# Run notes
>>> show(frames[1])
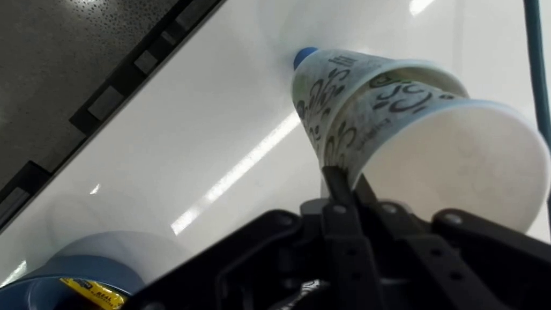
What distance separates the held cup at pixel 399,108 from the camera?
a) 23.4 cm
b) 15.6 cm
b) 15.6 cm
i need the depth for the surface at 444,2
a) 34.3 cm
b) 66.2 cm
a) 34.3 cm
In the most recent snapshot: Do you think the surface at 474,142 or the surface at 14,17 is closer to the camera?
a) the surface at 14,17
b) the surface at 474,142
b) the surface at 474,142
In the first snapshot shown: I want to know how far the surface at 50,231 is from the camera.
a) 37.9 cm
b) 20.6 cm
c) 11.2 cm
a) 37.9 cm
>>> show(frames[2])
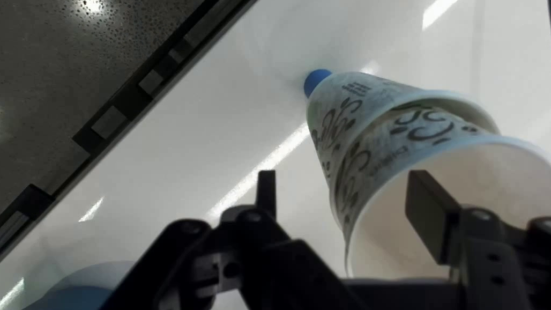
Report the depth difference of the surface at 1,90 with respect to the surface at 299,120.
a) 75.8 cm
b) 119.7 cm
a) 75.8 cm
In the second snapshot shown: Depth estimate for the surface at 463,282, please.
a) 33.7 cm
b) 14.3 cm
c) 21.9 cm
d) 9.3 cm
d) 9.3 cm
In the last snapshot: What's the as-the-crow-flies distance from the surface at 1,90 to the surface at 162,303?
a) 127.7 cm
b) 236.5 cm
a) 127.7 cm
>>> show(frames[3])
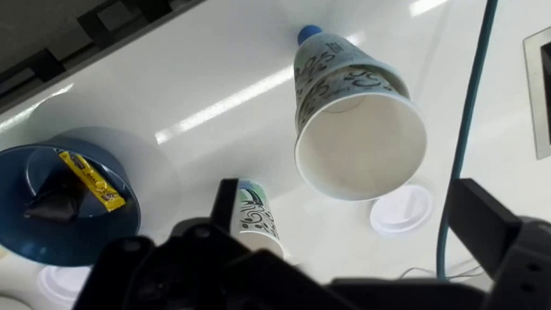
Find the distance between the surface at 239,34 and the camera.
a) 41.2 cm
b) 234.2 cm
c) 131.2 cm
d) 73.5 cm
a) 41.2 cm
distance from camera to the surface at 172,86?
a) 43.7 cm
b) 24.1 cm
a) 43.7 cm
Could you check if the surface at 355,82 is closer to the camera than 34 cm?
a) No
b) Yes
b) Yes
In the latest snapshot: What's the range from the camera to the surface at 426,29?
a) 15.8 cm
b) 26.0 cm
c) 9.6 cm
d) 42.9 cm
d) 42.9 cm
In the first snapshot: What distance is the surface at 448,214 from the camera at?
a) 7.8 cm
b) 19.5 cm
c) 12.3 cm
c) 12.3 cm
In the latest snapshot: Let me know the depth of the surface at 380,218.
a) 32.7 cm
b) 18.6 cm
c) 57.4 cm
c) 57.4 cm
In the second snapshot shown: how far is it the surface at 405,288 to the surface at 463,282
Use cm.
1.3 cm.
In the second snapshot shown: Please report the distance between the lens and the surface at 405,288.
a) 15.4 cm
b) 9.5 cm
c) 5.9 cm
b) 9.5 cm
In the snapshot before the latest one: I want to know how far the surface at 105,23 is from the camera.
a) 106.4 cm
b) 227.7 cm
a) 106.4 cm
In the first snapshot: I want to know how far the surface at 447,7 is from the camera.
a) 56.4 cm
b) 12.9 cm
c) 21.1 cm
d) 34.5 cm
d) 34.5 cm
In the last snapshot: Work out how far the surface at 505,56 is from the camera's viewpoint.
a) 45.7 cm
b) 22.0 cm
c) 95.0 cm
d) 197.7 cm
a) 45.7 cm
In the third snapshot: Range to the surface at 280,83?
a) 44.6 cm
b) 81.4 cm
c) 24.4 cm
a) 44.6 cm
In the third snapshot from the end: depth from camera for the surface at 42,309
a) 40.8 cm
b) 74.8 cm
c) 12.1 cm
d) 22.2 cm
a) 40.8 cm
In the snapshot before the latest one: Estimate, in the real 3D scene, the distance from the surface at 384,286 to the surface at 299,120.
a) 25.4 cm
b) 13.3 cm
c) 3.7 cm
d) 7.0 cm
a) 25.4 cm
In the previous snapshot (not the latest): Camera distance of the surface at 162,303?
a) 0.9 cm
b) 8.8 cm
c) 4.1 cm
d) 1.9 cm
b) 8.8 cm
